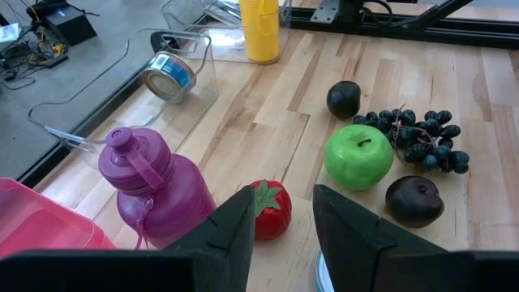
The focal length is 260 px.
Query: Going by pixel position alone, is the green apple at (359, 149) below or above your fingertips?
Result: In the picture, the green apple at (359, 149) is above the fingertips.
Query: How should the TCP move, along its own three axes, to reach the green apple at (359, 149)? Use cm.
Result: Shift 10.2 centimetres right, 4.9 centimetres down and 18.7 centimetres forward.
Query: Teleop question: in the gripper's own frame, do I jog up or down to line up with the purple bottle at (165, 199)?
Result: Move down.
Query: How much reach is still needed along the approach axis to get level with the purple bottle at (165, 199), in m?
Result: It's 0.076 metres.
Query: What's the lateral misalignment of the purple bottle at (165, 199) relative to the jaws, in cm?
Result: My estimate is 8.3 centimetres left.
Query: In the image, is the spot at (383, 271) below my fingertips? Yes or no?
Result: Yes.
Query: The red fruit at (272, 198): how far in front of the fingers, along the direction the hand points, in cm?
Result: Around 14.9 centimetres forward.
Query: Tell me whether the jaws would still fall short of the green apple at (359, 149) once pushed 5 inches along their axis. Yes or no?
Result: Yes.
